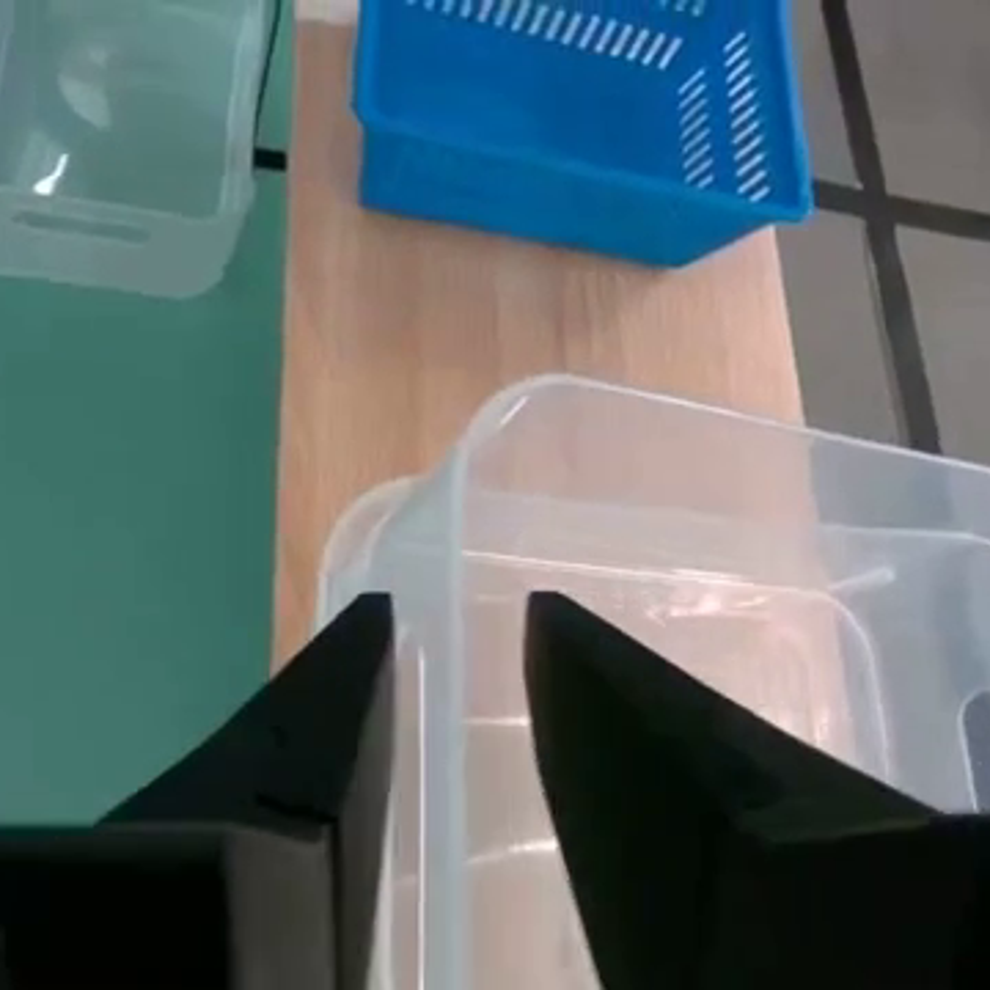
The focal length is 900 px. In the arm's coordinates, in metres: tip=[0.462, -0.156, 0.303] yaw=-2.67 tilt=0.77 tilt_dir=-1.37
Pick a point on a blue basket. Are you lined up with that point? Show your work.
Blue basket: pixel (581, 122)
Where the gripper would land if it went straight down: (243, 792)
Offset right in the image ~ 0.101 m
Offset up in the image ~ 0.246 m
Image right, in the arm's axes = (cos(yaw), sin(yaw)) = (cos(-2.67), sin(-2.67)) = (-0.891, -0.454)
Image up, in the arm's axes = (-sin(yaw), cos(yaw)) = (0.454, -0.891)
Move = offset right * image right + offset up * image up = 0.101 * (-0.891, -0.454) + 0.246 * (0.454, -0.891) = (0.022, -0.265) m
Target = tip + move = (0.462, -0.156) + (0.022, -0.265) = (0.484, -0.421) m
Length of the move = sqrt(0.022**2 + (-0.265)**2) = 0.266 m
Lined up (within 0.02 m)? 0.266 >= 0.02, so no
